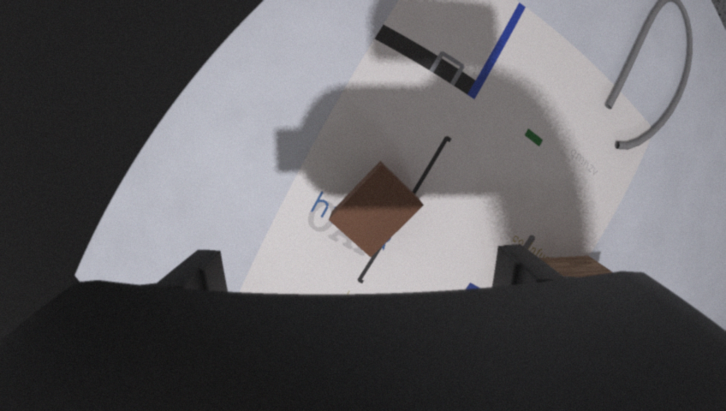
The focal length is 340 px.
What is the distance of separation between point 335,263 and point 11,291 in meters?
2.03

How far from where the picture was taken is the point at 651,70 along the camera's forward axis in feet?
0.70

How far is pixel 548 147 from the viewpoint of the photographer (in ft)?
0.76

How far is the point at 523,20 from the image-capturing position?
209 mm

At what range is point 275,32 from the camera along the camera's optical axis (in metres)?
0.21

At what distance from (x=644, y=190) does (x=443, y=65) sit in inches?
8.95

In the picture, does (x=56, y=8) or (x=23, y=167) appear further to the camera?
(x=23, y=167)

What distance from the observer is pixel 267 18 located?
21.2 cm

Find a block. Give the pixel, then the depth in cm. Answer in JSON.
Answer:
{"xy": [375, 209], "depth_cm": 22.1}

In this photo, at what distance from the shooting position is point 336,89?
225 millimetres

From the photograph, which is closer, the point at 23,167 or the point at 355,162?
the point at 355,162

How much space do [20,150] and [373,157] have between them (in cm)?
156.4

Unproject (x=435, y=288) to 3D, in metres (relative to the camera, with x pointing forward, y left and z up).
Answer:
(0.260, -0.058, -0.067)

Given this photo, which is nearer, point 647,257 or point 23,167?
point 647,257

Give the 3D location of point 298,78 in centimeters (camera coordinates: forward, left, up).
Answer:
(22.3, 4.6, 9.0)

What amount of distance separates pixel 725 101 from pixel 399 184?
16.51 inches

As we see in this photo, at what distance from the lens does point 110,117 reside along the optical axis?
83.7 centimetres

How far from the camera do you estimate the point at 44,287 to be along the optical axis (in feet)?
3.27
